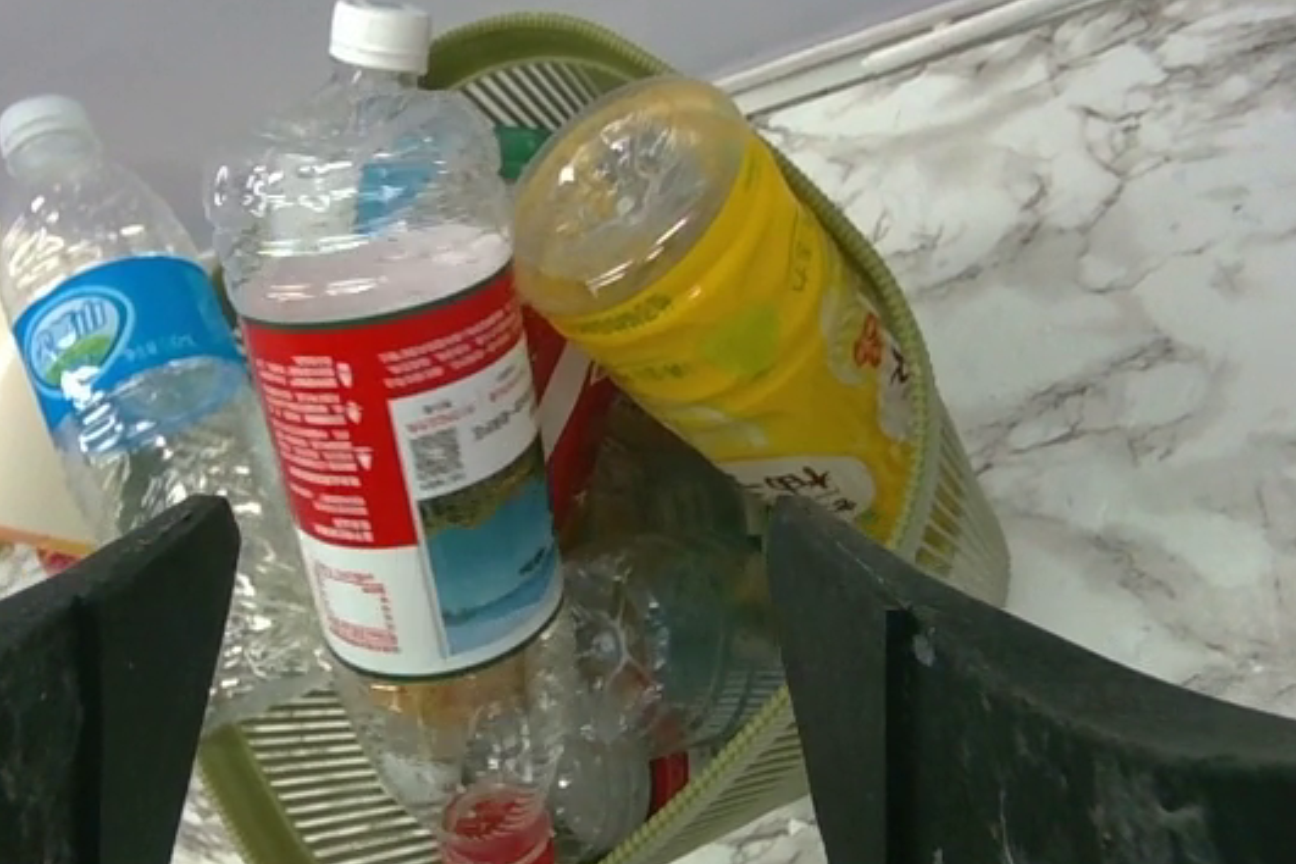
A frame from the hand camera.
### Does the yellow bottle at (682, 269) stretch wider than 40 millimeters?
yes

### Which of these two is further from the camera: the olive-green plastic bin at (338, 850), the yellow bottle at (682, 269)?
The olive-green plastic bin, by depth.

